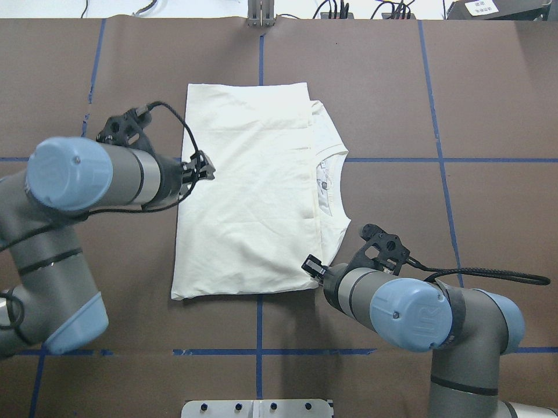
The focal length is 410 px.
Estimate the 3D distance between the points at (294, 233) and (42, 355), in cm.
52.5
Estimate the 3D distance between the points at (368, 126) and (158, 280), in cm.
57.0
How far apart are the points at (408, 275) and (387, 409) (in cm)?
25.1
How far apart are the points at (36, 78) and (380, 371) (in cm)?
100.6
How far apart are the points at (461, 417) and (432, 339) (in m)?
0.106
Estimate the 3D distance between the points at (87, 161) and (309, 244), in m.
0.484
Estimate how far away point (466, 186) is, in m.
0.885
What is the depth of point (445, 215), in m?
0.857
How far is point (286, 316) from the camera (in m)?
0.786
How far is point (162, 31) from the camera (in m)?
1.025
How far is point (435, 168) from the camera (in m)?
0.897
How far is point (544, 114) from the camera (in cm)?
94.4
